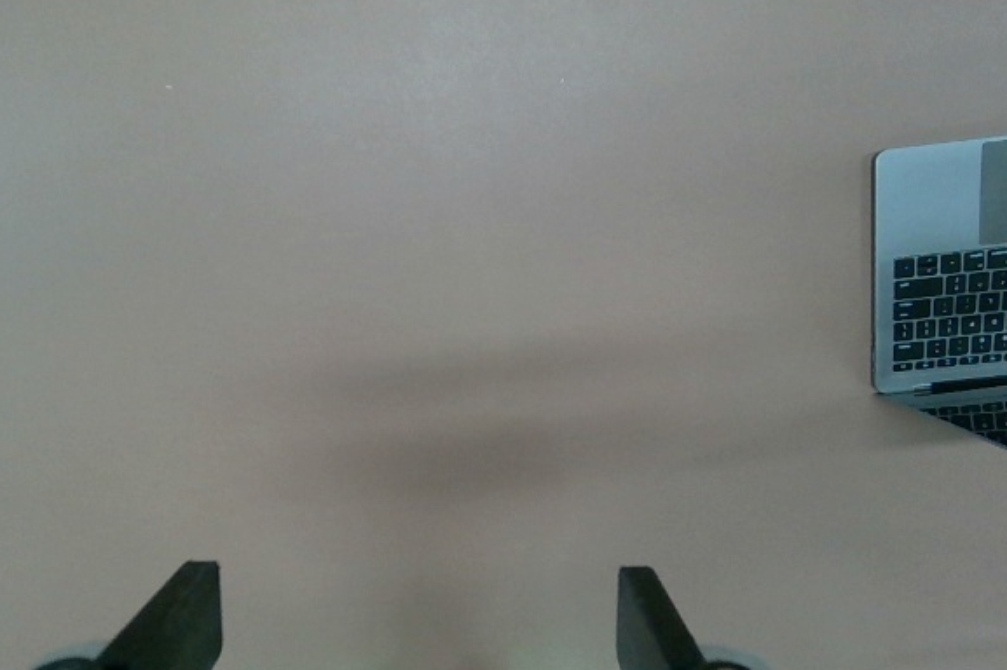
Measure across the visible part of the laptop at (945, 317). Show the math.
Real size ≈ 23.2 cm
Edge pixels: (945, 143), (945, 419)
Size in the image = 419 - 143 = 276 px
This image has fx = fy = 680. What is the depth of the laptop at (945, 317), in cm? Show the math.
Depth = focal length × real size / size in the image = 680 × 23.2 / 276 = 57.2 cm
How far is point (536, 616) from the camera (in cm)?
65.2
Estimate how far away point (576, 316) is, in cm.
59.2
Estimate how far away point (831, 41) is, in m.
0.54
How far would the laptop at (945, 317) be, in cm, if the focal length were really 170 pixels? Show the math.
Depth = focal length × real size / size in the image = 170 × 23.2 / 276 = 14.3 cm
